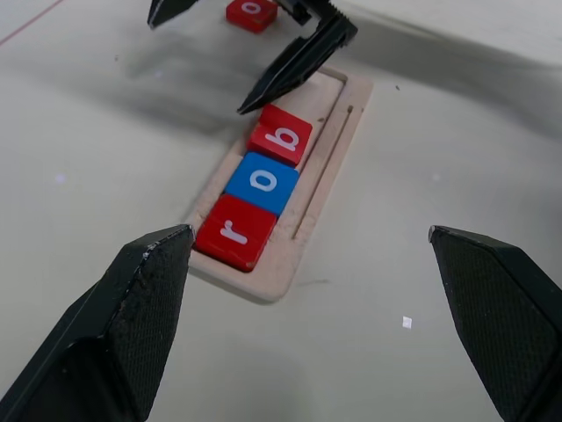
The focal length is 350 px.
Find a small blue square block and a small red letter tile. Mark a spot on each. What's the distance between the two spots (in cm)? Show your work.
Small blue square block: at (262, 182), depth ~ 18.3 cm
Small red letter tile: at (234, 232), depth ~ 16.7 cm
Gap across the image ~ 2.8 cm
Depth gap = 18.3 - 16.7 = 1.6 cm
Total distance = sqrt(gap across the image**2 + depth gap**2) = sqrt(2.8**2 + 1.6**2) = 3.2 cm
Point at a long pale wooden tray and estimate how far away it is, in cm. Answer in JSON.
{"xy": [332, 98], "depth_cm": 22.7}
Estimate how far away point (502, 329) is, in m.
0.071
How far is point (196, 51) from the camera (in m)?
0.234
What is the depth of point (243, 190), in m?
0.179
